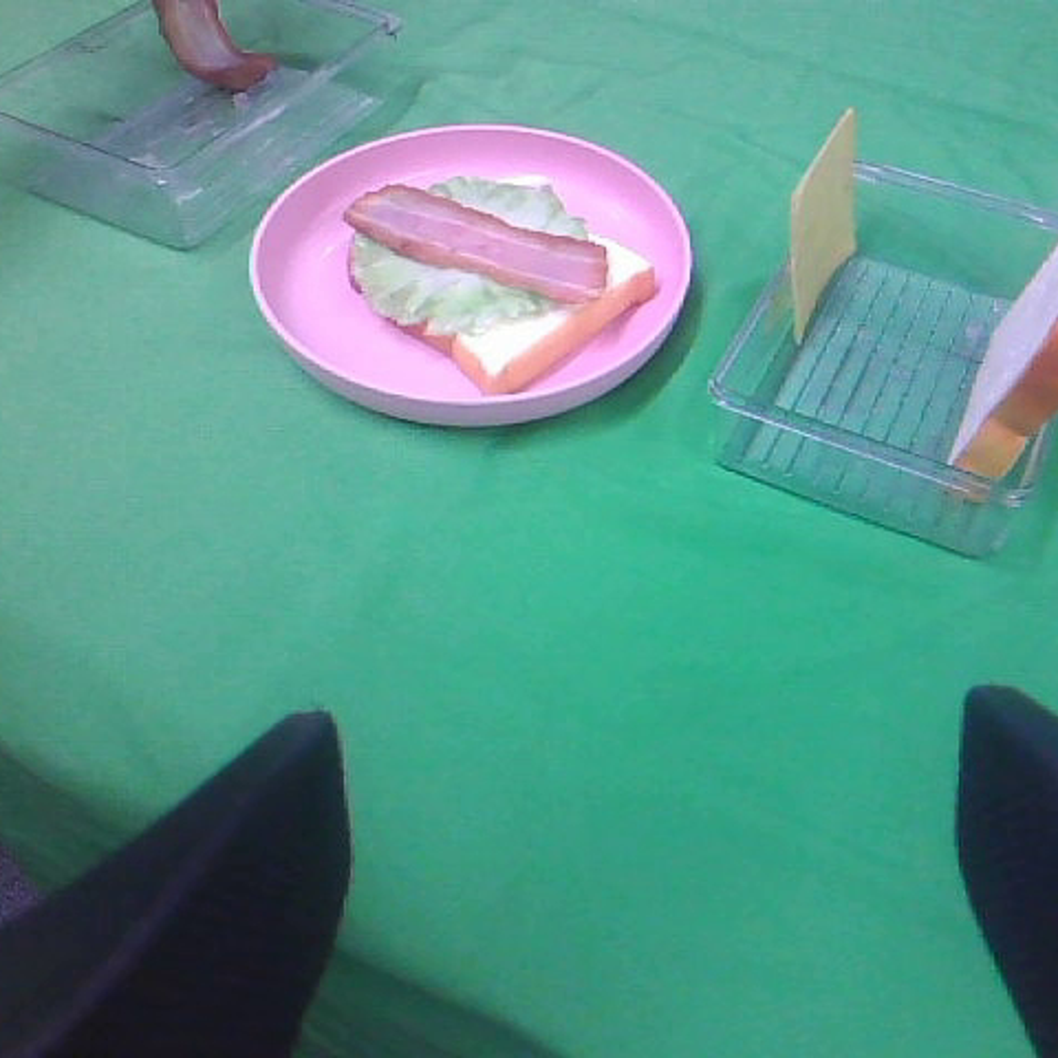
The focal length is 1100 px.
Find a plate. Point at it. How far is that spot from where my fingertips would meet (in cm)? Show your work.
Where the fingertips would meet: pixel (640, 775), depth ≈ 12.0 cm
Plate: pixel (360, 353), depth ≈ 50.4 cm
Forward = object depth - fingertip depth = 50.4 - 12.0 = 38.4 cm
Right of the fingertips ≈ -12.7 cm
Down from the fingertips ≈ -9.3 cm
Total distance = sqrt(forward^2 + right^2 + down^2) = sqrt(38.4^2 + (-12.7)^2 + (-9.3)^2) = 41.5 cm
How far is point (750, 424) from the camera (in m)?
0.476
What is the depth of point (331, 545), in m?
0.440
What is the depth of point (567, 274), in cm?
50.6
